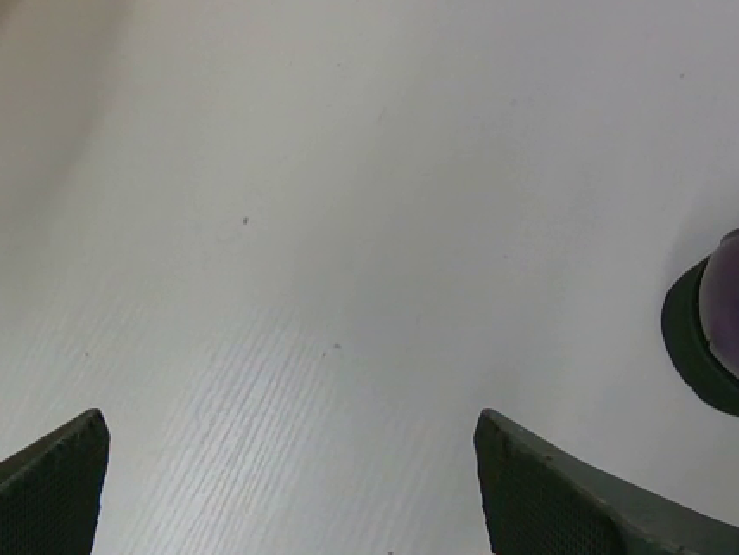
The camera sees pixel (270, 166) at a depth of 35.7cm.
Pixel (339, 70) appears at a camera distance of 36.8cm.
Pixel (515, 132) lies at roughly 34.6cm from the camera.
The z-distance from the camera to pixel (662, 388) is 30.6cm.
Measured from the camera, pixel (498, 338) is 31.9cm away.
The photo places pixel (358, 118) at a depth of 35.9cm.
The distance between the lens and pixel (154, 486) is 31.7cm.
